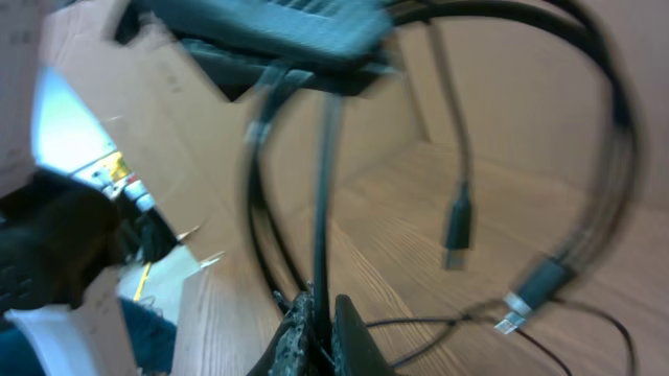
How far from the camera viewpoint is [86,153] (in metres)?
3.458

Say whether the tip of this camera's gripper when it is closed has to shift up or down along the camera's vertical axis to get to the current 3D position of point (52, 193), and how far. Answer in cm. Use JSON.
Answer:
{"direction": "up", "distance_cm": 2.9}

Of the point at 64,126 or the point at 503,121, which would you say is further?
the point at 64,126

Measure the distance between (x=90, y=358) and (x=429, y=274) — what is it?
46.9 centimetres

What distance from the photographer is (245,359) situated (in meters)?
0.588

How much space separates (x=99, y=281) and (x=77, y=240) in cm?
5.1

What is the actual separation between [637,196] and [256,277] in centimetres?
73.2

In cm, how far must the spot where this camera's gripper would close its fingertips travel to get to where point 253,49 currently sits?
7.9

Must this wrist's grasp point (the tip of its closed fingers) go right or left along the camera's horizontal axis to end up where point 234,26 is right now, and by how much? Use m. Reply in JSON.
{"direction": "left", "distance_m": 0.027}

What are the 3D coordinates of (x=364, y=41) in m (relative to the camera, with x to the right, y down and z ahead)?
(0.008, -0.037, 0.086)

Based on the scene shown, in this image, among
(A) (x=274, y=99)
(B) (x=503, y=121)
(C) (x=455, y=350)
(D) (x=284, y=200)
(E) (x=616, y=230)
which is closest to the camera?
(A) (x=274, y=99)

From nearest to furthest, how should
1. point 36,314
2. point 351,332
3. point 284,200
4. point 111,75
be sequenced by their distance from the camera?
point 351,332, point 36,314, point 111,75, point 284,200

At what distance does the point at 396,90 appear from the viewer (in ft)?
3.385

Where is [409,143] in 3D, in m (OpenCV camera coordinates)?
(0.247, -0.137, 1.088)

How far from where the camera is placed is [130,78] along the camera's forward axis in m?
0.815

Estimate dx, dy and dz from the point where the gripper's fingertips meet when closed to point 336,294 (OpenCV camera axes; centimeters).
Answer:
(0.8, 16.6, 53.8)

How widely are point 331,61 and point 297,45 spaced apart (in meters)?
0.010

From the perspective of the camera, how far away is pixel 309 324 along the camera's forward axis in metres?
0.074

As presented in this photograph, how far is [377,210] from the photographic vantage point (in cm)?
82.5

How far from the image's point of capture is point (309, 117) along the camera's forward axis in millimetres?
976

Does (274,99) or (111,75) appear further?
(111,75)

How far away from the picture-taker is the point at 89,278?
0.898 feet

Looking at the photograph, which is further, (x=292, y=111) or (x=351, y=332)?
(x=292, y=111)

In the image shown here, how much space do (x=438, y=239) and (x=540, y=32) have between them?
382 mm

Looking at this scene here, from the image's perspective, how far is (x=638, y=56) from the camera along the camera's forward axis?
42.4 cm

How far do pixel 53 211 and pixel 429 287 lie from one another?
0.495 metres

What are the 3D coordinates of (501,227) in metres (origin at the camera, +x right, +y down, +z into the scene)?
(0.299, 0.072, 0.597)
